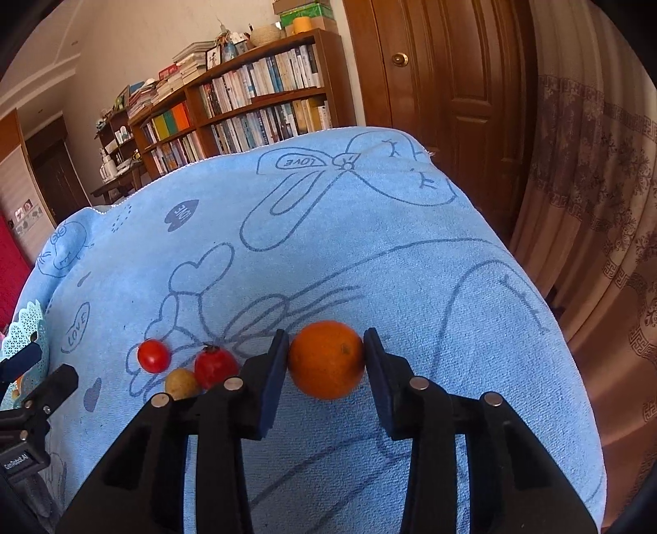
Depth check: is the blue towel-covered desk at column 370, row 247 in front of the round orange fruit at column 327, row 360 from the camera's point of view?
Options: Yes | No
No
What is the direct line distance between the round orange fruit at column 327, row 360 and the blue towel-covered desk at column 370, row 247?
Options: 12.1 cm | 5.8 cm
12.1 cm
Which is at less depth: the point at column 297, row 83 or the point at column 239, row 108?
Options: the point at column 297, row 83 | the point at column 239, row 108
the point at column 297, row 83
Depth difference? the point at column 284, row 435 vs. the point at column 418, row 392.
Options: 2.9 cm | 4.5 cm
4.5 cm
